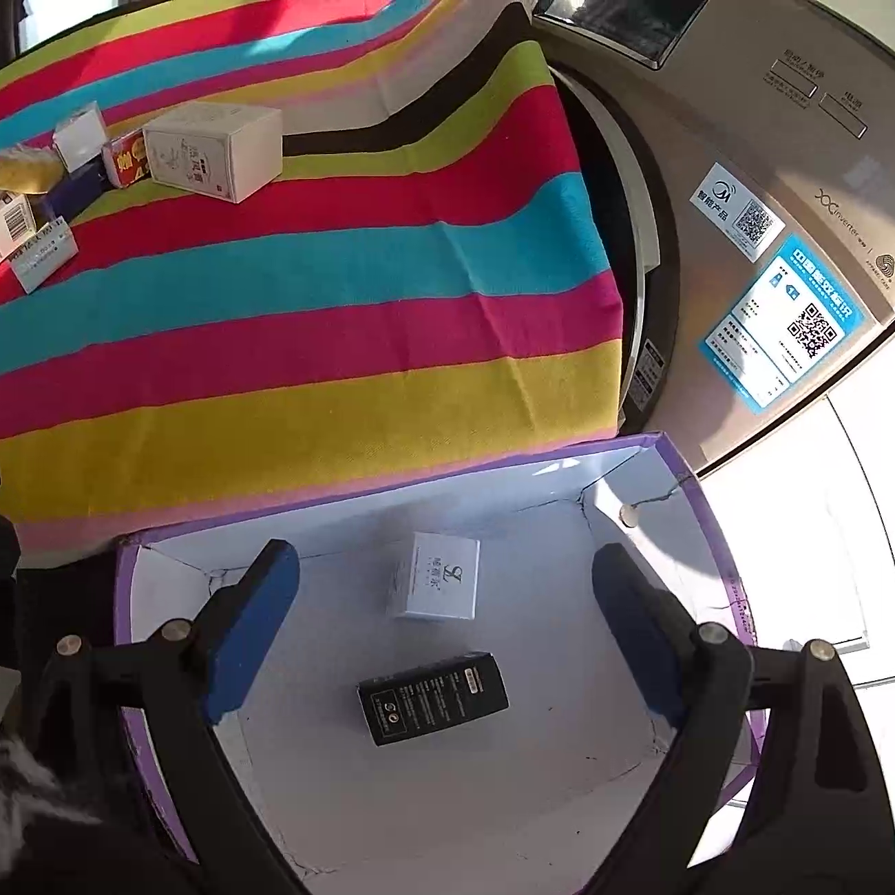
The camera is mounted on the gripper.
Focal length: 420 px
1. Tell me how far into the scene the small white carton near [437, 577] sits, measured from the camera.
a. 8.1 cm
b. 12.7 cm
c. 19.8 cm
c.
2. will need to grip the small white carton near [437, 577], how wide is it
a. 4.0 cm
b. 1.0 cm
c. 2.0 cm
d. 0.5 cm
a.
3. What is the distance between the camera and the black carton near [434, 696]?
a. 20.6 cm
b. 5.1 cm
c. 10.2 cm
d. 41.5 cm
a.
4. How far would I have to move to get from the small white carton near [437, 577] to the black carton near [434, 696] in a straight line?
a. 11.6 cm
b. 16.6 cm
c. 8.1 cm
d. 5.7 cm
c.
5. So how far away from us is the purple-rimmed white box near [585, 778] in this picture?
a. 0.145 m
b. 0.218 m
b.
